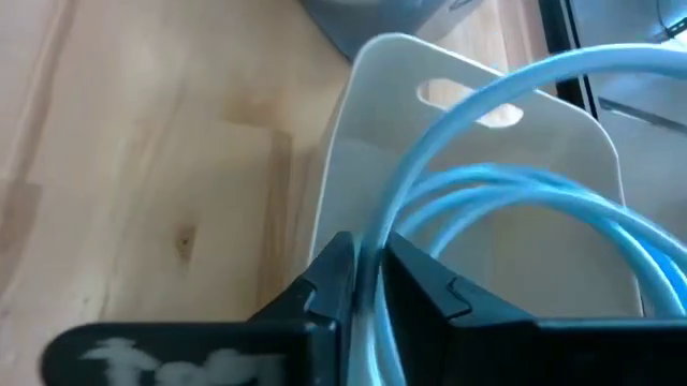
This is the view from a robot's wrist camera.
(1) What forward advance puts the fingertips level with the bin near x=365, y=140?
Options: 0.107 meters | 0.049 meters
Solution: 0.107 meters
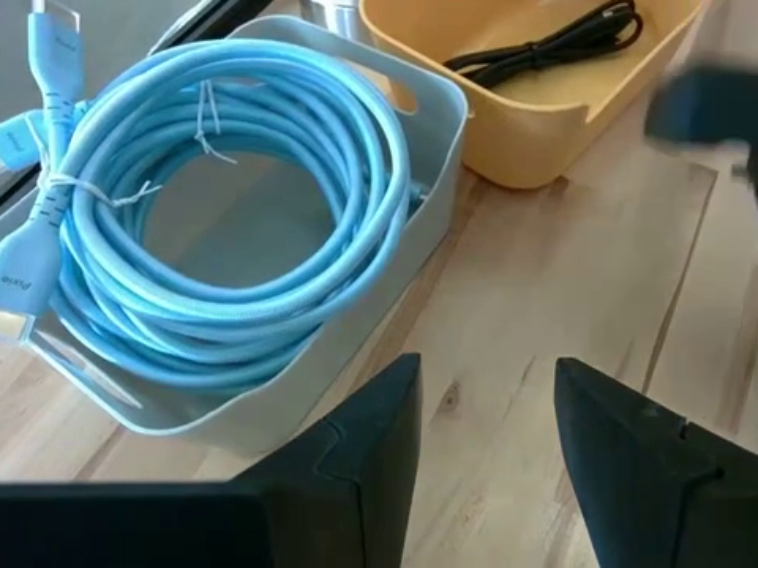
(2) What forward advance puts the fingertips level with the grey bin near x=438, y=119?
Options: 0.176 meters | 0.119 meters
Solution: 0.176 meters
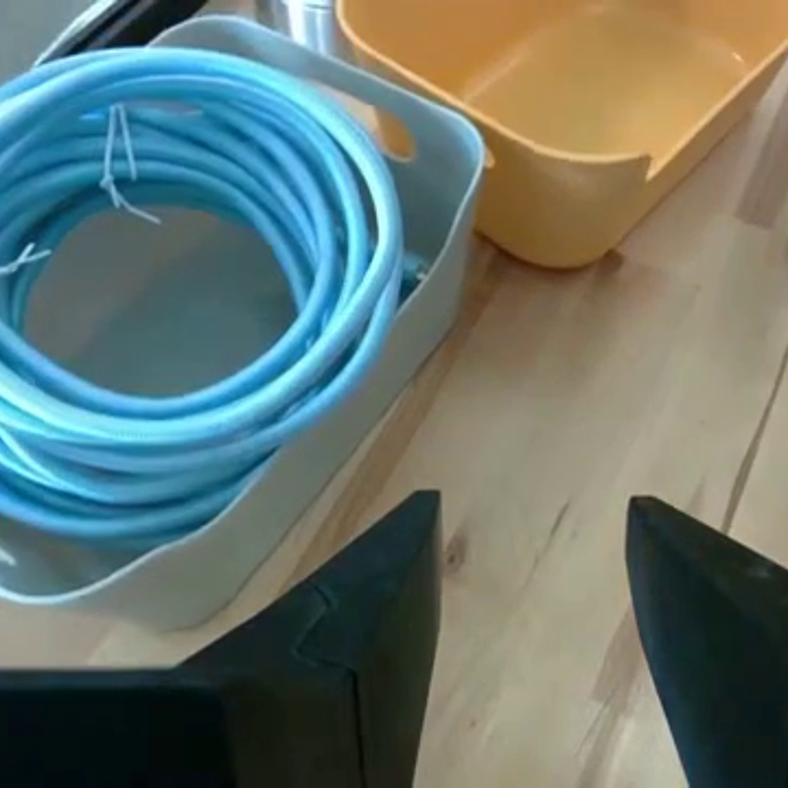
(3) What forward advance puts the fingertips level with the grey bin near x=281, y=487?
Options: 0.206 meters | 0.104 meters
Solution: 0.104 meters
